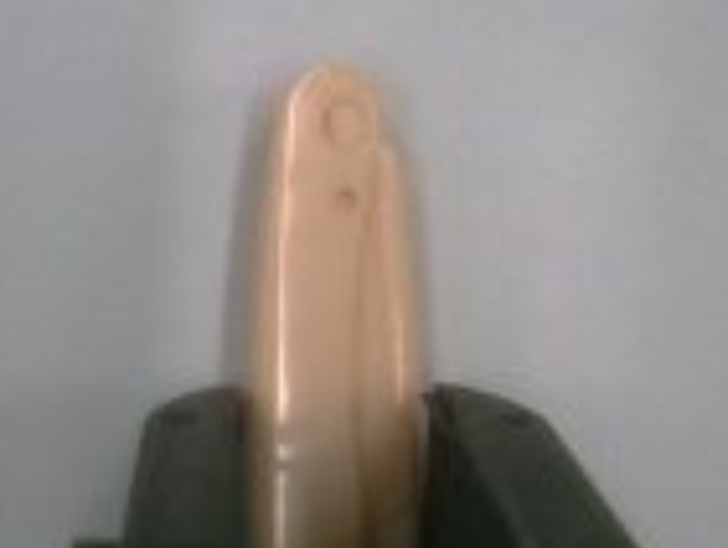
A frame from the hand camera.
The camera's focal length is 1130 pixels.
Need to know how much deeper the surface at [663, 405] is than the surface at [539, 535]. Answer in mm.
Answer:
Something like 41mm.
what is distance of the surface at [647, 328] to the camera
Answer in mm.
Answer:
It's roughly 115mm from the lens.
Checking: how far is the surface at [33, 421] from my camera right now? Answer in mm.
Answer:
Close to 108mm.
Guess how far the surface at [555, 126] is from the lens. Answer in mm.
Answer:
I'd estimate 116mm.
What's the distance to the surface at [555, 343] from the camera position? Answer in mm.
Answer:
The camera is 113mm from the surface at [555, 343].
